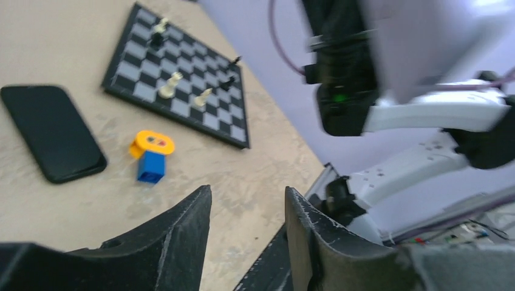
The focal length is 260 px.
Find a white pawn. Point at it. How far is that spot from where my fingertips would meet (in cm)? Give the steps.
Where the fingertips would meet: pixel (247, 190), depth: about 14.8 cm
White pawn: pixel (167, 90), depth: about 50.0 cm
Ahead = object depth - fingertip depth = 50.0 - 14.8 = 35.2 cm
Right of the fingertips: about -17.3 cm
Down from the fingertips: about -13.4 cm
Straight-line distance = sqrt(ahead^2 + right^2 + down^2) = sqrt(35.2^2 + (-17.3)^2 + (-13.4)^2) = 41.4 cm
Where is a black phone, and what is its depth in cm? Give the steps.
Position in the image: (70, 159)
Edges: (26, 144), (79, 114)
Span in the image = sqrt((79 - 26)^2 + (144 - 114)^2) = 61 px
True span: about 7.7 cm
Distance = focal length * true span / span in the image = 260 * 7.7 / 61 = 32.8 cm
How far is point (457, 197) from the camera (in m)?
0.717
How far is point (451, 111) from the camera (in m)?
0.355
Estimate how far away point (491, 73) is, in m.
0.380
